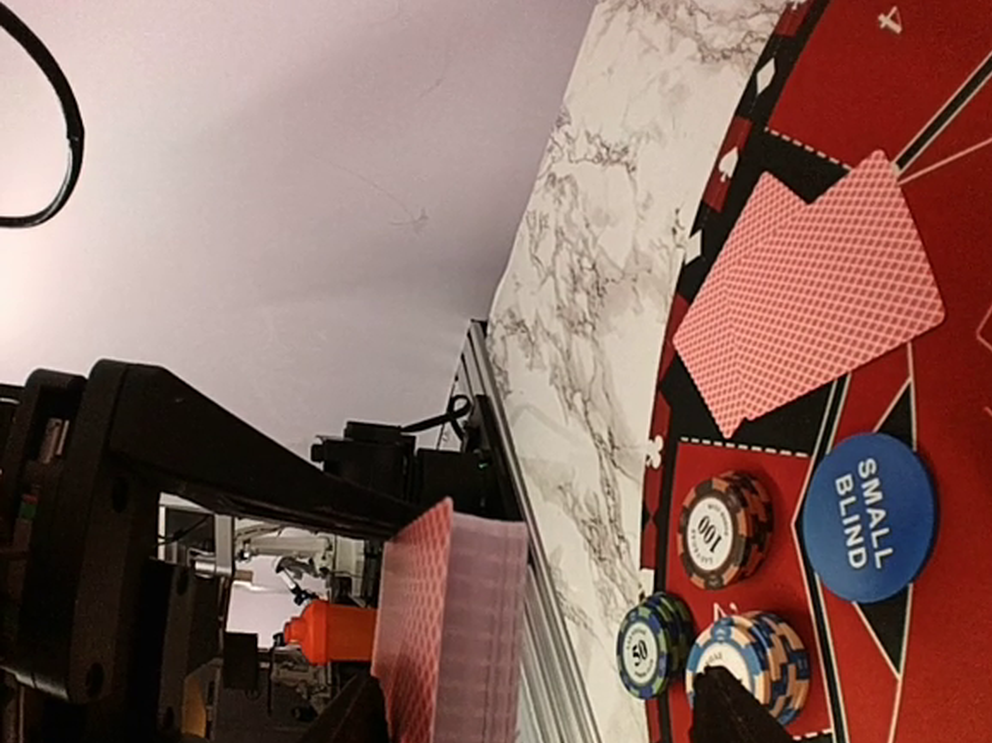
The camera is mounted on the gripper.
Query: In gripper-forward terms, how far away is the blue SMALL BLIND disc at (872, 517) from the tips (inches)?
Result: 2.2 inches.
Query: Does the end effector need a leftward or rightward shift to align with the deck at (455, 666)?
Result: Left.
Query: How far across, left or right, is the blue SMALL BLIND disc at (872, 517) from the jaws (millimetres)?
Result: Right by 94 millimetres.
